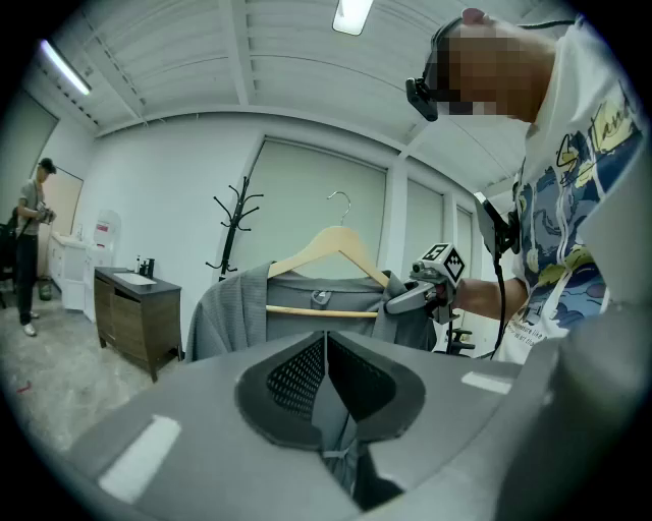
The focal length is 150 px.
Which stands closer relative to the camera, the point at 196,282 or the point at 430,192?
the point at 196,282

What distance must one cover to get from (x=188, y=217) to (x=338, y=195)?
152.8cm

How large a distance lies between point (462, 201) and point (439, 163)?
790 millimetres

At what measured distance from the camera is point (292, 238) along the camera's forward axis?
147.4 cm

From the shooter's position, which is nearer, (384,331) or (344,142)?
(384,331)

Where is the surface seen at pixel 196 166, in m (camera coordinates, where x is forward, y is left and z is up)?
(1.166, 1.360, 0.967)

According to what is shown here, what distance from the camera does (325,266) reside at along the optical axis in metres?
1.51

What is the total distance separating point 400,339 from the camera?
26.7 centimetres

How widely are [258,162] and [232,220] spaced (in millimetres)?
894

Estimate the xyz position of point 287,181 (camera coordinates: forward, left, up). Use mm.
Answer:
(1496, 412, 818)

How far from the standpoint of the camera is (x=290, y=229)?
1475mm

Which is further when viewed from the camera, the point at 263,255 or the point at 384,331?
the point at 263,255

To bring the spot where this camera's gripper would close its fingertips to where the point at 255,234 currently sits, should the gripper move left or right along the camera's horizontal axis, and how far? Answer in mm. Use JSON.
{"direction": "left", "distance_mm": 707}

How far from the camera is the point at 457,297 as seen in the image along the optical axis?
0.27m

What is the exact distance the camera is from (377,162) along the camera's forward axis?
1.65 meters

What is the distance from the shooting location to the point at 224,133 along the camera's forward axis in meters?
1.23

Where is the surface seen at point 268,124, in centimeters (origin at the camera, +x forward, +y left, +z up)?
(130.9, 64.1, 148.1)

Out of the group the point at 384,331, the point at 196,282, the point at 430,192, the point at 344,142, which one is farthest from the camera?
the point at 430,192

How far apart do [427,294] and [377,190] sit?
1.72 metres

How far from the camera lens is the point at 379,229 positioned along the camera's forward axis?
5.431ft

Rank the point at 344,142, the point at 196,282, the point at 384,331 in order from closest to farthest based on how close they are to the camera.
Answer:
the point at 384,331 < the point at 196,282 < the point at 344,142

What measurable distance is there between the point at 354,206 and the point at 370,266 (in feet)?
4.87

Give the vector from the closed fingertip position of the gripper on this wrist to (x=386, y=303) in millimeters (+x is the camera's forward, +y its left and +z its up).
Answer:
(159, -103, -30)

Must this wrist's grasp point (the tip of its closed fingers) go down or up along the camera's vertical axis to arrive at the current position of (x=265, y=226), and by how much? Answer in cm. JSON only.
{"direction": "up", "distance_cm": 37.4}

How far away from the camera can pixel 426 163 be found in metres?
1.55

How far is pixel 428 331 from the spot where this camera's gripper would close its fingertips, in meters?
0.28

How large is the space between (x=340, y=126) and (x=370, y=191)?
31.43 inches
